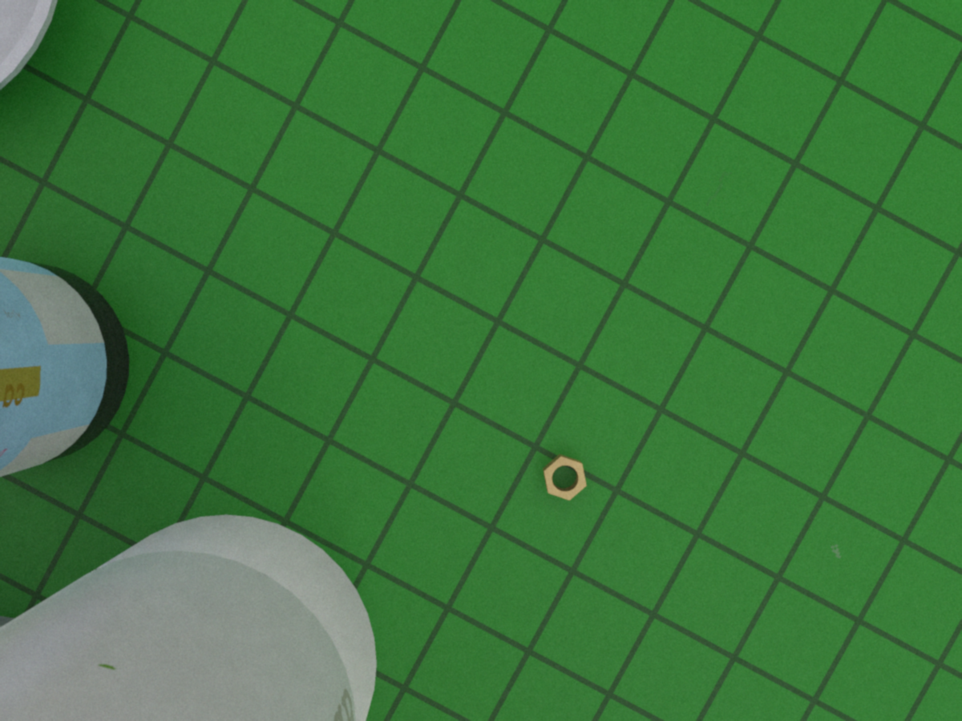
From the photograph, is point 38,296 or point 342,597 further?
point 342,597

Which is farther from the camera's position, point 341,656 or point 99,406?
point 99,406

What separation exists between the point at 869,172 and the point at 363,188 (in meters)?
0.13

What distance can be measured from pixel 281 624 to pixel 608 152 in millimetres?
136

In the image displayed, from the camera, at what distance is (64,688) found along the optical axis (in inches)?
5.06

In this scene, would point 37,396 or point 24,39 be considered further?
point 24,39

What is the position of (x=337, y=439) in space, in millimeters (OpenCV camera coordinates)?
(-36, 20, 243)

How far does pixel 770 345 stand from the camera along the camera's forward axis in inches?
9.54

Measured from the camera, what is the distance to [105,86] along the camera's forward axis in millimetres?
240

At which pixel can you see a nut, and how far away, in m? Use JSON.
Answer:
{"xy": [568, 490], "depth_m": 0.239}

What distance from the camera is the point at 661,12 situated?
24.0 cm

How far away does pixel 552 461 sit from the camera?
240mm

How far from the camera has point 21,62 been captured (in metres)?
0.22

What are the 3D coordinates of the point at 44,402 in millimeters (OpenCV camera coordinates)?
(-89, 9, 197)

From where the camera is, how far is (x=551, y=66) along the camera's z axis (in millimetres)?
240

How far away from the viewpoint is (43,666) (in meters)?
0.14

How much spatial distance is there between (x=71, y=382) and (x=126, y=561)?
0.04 m

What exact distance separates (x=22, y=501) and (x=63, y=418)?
48 millimetres
